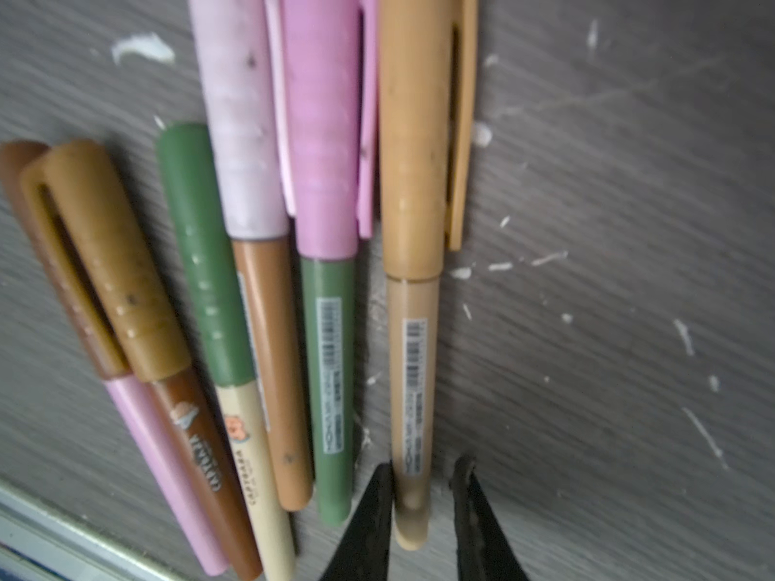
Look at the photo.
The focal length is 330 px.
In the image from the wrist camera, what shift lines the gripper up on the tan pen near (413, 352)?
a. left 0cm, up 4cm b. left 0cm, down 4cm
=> a
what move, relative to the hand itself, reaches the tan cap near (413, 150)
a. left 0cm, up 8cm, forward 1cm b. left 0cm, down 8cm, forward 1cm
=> a
